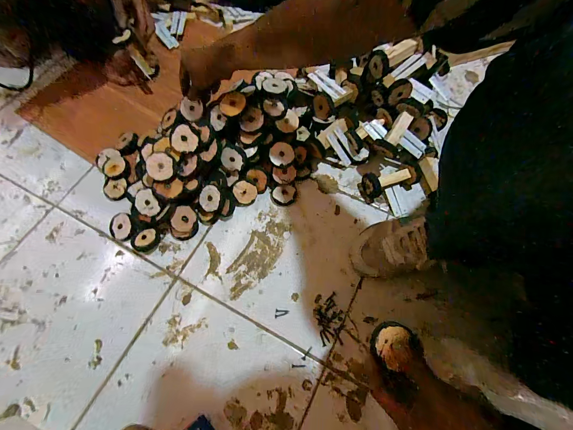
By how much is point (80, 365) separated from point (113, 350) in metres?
0.05

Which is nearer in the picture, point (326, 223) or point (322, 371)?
point (322, 371)

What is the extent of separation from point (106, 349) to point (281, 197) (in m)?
0.40

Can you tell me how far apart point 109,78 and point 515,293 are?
2.926 ft

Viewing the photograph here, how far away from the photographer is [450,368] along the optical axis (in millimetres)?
351

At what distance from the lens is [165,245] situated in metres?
0.52

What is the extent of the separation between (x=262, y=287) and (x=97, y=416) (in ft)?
1.02

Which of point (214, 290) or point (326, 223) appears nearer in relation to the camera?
point (214, 290)

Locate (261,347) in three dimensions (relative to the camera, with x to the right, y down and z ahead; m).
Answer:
(-0.042, 0.224, 0.455)

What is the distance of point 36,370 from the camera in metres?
0.43

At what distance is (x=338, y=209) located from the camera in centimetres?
54.8

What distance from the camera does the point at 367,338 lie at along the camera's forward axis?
458 millimetres

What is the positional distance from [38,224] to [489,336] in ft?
2.55

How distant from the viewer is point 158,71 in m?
0.66

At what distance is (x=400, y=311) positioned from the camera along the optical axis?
0.46 meters

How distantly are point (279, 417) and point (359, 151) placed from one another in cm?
50.0

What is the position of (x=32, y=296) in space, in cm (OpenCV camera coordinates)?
(-44.7, 14.4, 47.3)

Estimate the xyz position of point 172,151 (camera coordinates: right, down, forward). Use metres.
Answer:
(-0.201, -0.111, 0.472)

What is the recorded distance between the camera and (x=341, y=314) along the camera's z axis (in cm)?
47.3

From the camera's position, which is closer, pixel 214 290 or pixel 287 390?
pixel 287 390

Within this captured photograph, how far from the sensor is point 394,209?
55.3cm
